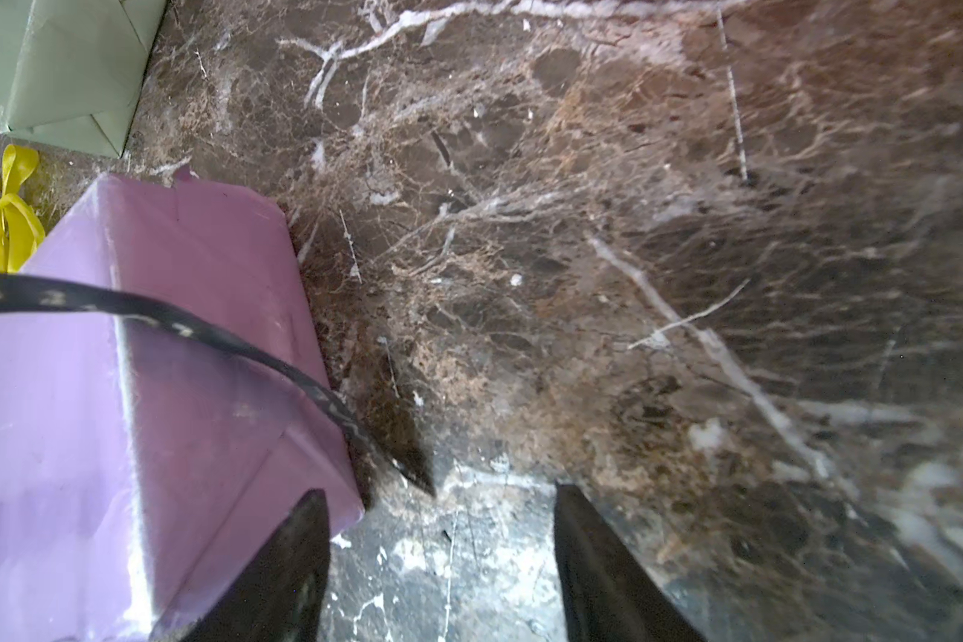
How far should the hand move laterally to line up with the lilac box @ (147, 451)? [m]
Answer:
left by 0.080
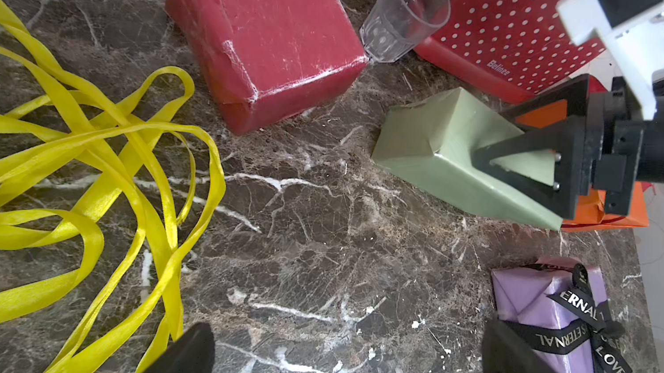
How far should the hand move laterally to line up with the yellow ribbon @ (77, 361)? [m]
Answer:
left by 0.183
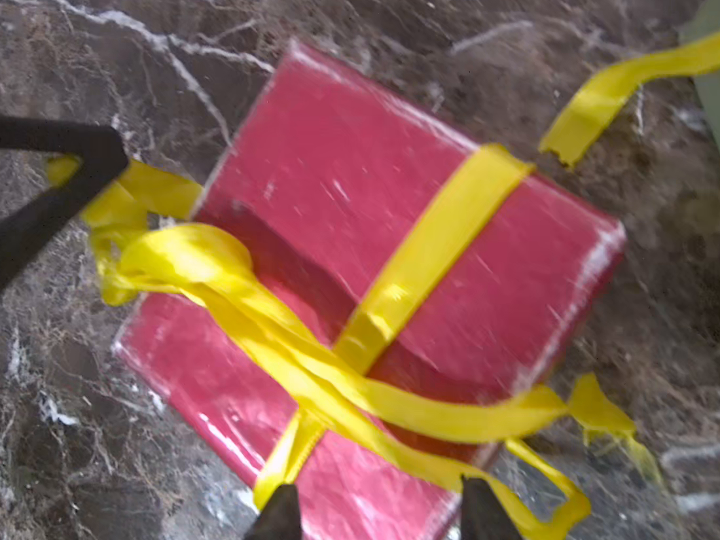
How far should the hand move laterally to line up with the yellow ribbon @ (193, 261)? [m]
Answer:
left by 0.060
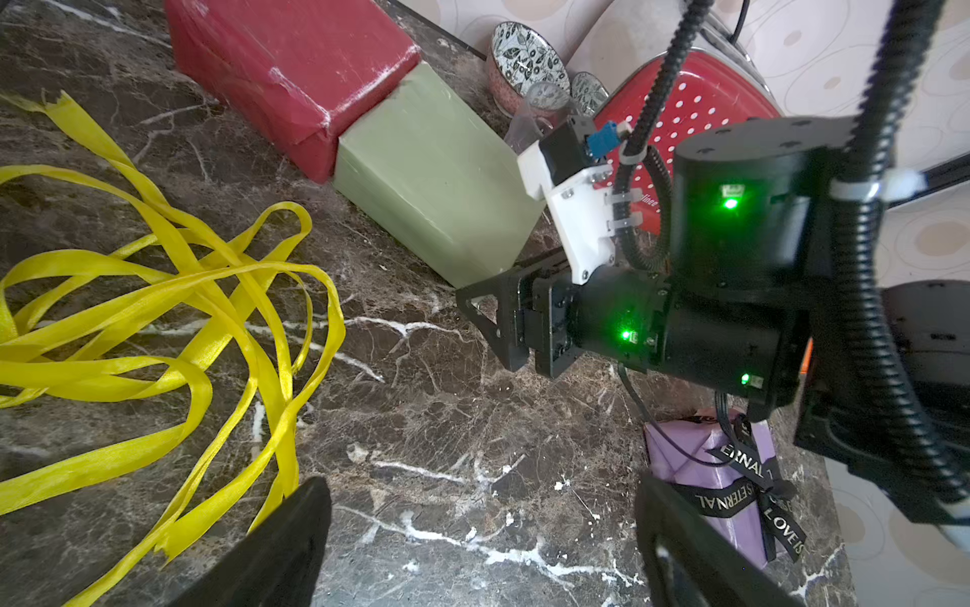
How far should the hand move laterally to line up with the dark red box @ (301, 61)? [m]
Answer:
left by 0.132
